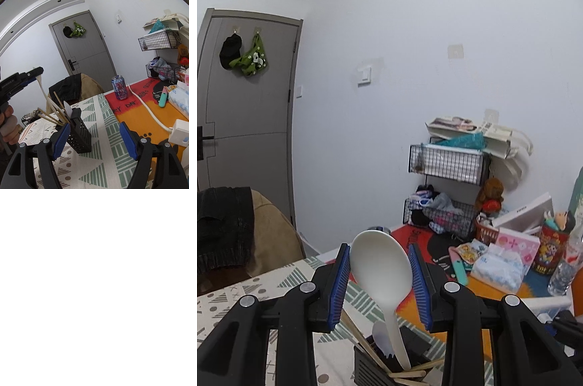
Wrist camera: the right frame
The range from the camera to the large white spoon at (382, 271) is 4.5 in.
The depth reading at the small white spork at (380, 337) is 6.8 in.
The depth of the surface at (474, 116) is 26.5 in.
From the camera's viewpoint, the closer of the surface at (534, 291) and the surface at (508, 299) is the surface at (508, 299).
